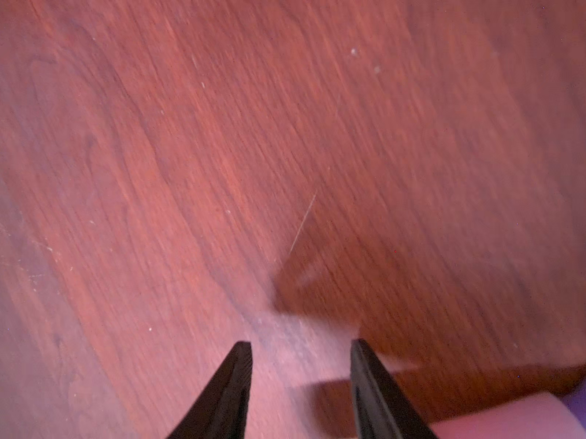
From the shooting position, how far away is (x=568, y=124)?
0.07m

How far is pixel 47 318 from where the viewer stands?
174 mm

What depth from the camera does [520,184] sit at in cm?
7.6

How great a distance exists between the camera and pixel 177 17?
10.3 cm

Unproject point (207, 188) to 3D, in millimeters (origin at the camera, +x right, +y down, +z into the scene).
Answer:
(-39, -13, 113)

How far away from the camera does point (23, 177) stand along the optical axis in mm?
154

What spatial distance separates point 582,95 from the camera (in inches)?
2.64

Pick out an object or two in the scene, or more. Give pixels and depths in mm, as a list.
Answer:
- tabletop [305,151]: 95 mm

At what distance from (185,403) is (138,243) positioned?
90mm

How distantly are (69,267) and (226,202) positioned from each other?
0.396 ft

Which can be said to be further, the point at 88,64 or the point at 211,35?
the point at 88,64

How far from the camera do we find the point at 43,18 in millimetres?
126

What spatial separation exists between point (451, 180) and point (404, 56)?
0.04m

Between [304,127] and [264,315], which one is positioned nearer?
[304,127]

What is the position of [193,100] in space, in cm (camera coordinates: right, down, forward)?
(-4.2, -4.8, 10.7)

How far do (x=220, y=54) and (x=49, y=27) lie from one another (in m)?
0.10

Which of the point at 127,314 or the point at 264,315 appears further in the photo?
the point at 127,314

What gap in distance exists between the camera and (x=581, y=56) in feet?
0.22
